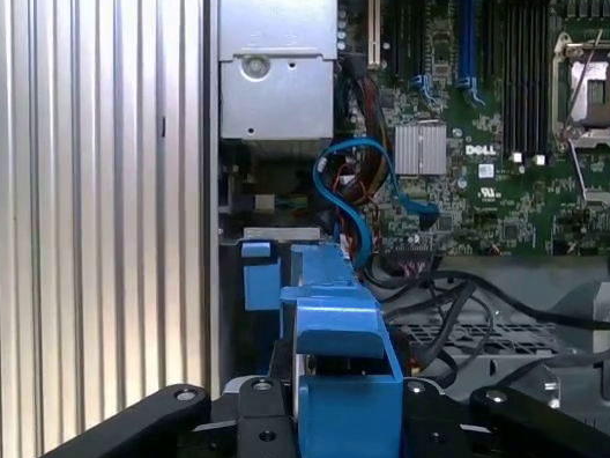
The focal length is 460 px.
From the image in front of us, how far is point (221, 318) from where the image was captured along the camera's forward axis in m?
0.271

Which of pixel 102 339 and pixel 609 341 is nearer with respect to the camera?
pixel 609 341

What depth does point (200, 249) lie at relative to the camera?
41.6 cm

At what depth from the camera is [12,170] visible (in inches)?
15.88

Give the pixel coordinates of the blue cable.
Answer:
(319, 175)

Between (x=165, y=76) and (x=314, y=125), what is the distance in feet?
0.719

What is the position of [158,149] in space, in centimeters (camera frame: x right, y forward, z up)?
(-13.3, 41.0, 7.2)

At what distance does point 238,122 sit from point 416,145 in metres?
0.195

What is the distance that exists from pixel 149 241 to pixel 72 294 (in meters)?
0.087

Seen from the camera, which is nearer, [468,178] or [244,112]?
[244,112]

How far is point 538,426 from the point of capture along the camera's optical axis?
100mm

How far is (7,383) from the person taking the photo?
0.412 m

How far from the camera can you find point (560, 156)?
16.04 inches

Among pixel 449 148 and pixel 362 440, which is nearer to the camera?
pixel 362 440

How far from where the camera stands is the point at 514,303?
1.344 ft

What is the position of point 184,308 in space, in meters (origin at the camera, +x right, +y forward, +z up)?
(-0.110, 0.417, -0.072)

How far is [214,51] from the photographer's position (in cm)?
24.4

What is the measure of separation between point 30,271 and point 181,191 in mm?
157
